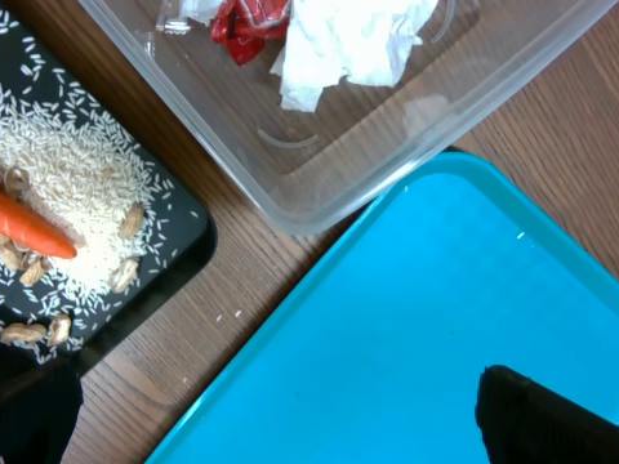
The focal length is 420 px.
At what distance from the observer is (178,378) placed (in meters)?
0.301

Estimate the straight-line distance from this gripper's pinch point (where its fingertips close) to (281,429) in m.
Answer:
0.254

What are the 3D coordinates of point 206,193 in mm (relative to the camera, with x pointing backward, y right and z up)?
(-270, -67, 25)

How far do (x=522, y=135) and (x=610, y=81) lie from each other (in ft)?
0.210

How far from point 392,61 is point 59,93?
7.66 inches

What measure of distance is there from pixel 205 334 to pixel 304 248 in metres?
0.095

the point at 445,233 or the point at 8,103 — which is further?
the point at 445,233

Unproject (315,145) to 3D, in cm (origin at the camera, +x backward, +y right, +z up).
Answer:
(-26.9, 0.3, 5.5)

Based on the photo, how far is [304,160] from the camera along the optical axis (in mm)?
271

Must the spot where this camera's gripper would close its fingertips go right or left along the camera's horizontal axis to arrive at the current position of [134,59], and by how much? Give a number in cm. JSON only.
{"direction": "left", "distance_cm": 6.1}

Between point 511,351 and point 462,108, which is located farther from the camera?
point 511,351

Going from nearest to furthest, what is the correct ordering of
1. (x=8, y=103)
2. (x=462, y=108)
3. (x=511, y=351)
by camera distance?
(x=462, y=108) < (x=8, y=103) < (x=511, y=351)

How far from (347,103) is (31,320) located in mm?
256

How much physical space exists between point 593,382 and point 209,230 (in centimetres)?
31.8

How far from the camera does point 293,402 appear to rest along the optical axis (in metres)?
0.315

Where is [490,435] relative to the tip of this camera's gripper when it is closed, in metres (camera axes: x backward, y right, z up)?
(0.001, 0.047, -0.010)

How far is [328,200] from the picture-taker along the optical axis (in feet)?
0.616

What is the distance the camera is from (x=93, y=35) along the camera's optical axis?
0.239 meters

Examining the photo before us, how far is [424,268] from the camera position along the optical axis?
29.9 cm

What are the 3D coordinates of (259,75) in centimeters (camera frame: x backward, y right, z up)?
(-25.3, -3.1, 9.5)

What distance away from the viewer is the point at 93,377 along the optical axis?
0.293 meters

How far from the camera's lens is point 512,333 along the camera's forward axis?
1.053 ft

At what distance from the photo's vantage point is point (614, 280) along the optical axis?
0.304 m

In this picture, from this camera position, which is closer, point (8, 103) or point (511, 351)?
point (8, 103)

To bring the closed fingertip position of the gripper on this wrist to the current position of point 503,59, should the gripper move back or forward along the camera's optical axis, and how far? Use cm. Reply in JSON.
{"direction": "forward", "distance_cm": 9.4}

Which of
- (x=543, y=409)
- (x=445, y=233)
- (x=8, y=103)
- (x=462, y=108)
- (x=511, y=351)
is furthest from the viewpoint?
(x=511, y=351)

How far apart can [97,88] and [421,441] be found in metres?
0.347
